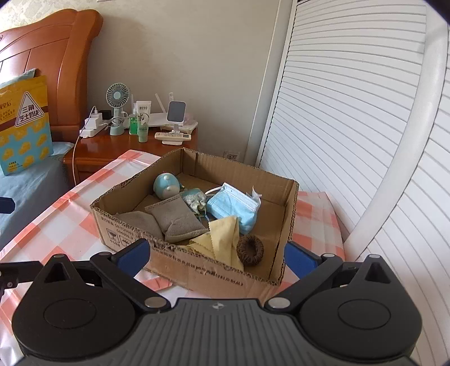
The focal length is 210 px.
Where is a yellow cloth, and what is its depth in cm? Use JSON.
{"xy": [218, 244], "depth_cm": 28.2}
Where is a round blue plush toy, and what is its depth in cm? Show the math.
Position in the image: (166, 186)
Opposite edges: (154, 191), (177, 179)
Apparent size = √((177 - 154)² + (191 - 179)²) = 26 px
True size ≈ 4.6 cm
Distance from the camera = focal length × true size / apparent size = 210 × 4.6 / 26 = 37.2 cm
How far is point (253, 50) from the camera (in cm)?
79.2
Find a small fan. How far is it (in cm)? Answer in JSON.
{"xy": [117, 93], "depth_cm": 68.9}
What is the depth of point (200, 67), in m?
0.832
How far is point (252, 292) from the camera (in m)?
0.204
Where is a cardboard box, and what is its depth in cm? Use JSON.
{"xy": [193, 271], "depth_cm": 22.2}
